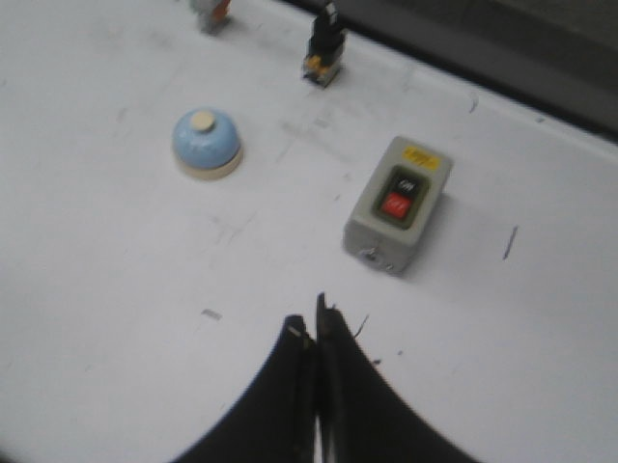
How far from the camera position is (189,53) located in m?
0.504

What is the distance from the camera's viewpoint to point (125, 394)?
1.079ft

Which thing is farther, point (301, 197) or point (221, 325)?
point (301, 197)

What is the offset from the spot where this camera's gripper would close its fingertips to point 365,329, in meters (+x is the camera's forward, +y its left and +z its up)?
(0.253, -0.043, -0.053)

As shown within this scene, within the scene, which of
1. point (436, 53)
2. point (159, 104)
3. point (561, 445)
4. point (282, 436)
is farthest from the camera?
point (436, 53)

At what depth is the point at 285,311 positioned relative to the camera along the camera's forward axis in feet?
1.217

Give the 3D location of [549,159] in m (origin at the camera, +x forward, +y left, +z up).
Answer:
(0.471, -0.239, 0.060)

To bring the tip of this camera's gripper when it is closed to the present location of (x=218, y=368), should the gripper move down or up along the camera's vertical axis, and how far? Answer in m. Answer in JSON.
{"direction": "down", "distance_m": 0.075}

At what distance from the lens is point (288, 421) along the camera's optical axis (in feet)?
0.231

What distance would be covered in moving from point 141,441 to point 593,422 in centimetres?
31.9

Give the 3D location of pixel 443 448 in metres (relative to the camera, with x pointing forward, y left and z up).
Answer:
(0.063, -0.018, -0.030)

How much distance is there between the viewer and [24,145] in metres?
0.428

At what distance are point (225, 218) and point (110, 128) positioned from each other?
5.73 inches

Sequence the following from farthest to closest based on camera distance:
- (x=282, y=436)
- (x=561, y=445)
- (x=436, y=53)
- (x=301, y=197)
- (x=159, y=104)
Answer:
1. (x=436, y=53)
2. (x=159, y=104)
3. (x=301, y=197)
4. (x=561, y=445)
5. (x=282, y=436)

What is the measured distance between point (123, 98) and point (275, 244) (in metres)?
0.216

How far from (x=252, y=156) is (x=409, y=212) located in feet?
0.531

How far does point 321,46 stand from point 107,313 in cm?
30.4

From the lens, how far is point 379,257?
1.240 ft

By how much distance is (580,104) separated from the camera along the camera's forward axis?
1.578 ft

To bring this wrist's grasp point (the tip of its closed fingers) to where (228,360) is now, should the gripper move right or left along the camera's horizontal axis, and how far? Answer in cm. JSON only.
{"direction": "left", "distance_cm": 6.0}

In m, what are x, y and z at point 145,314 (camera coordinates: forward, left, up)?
(0.359, 0.121, -0.071)

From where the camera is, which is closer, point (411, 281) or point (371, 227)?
point (371, 227)

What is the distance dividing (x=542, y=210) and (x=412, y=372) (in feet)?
0.664

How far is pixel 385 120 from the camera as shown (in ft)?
1.575

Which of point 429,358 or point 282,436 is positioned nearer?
point 282,436

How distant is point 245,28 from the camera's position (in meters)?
0.530

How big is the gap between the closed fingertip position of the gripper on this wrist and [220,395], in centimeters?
24.5
